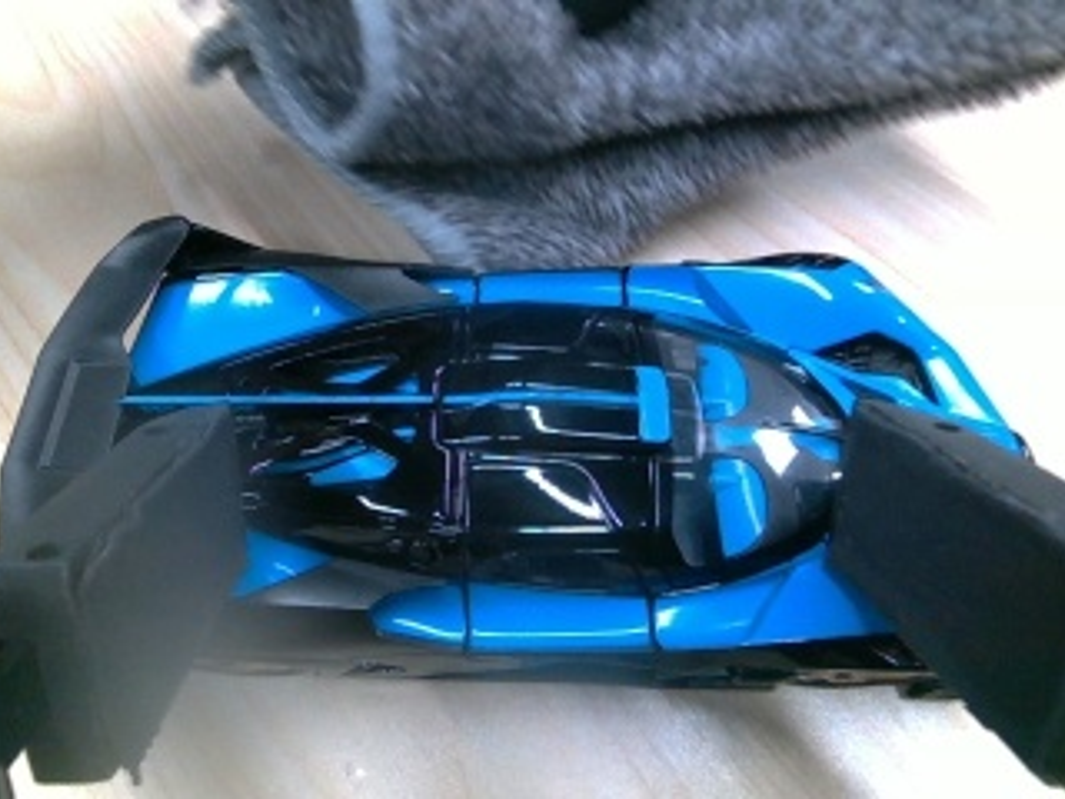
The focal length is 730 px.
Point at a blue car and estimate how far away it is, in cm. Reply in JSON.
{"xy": [537, 441], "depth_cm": 9.6}
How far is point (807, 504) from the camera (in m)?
0.101
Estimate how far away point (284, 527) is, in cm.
10.0
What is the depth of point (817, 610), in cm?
9.5
